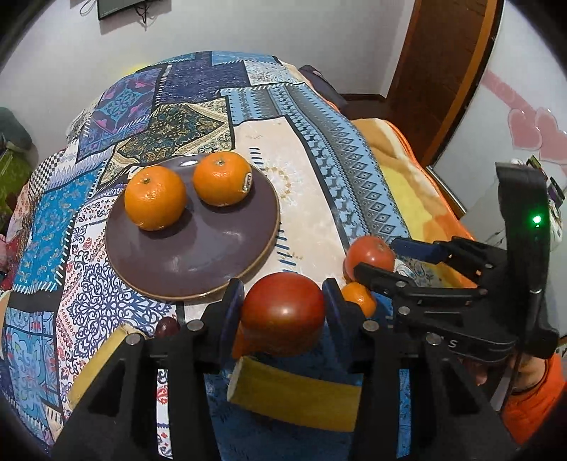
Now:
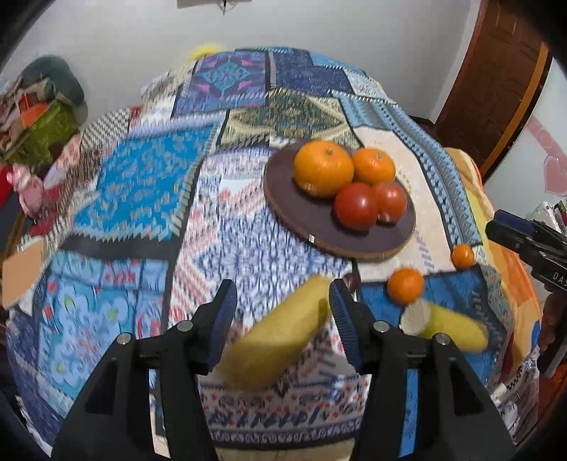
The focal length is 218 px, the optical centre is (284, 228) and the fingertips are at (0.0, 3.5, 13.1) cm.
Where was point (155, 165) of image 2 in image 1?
[56, 219]
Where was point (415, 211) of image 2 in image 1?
[281, 221]
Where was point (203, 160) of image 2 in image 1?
[81, 208]
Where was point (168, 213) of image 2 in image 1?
[55, 266]
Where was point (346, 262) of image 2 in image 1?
[169, 307]
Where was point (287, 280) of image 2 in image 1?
[117, 325]
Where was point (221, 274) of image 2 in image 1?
[80, 319]
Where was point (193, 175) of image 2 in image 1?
[71, 227]
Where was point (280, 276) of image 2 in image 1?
[113, 320]
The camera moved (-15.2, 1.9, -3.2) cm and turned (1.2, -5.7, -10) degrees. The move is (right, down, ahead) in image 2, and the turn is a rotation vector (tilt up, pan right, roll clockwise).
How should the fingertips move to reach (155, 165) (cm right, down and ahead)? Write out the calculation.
In image 1: (56, 219)
Lens distortion: too large to triangulate
Estimated depth ≈ 27.1 cm
Right of the camera ≈ -18.9 cm
Down from the camera ≈ -9.2 cm
Offset = (right, down, depth) - fingertips = (-18.9, -9.2, 27.1) - (0.0, 3.5, 13.1) = (-18.9, -12.7, 14.0) cm
Is that point where the fingertips would close? no
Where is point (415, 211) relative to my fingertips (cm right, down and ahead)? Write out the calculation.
In image 1: (281, 221)
Lens distortion: too large to triangulate
Estimated depth ≈ 26.7 cm
Right of the camera ≈ 18.5 cm
Down from the camera ≈ -2.4 cm
Offset = (right, down, depth) - fingertips = (18.5, -2.4, 26.7) - (0.0, 3.5, 13.1) = (18.5, -5.9, 13.6) cm
Is that point where the fingertips would close? no
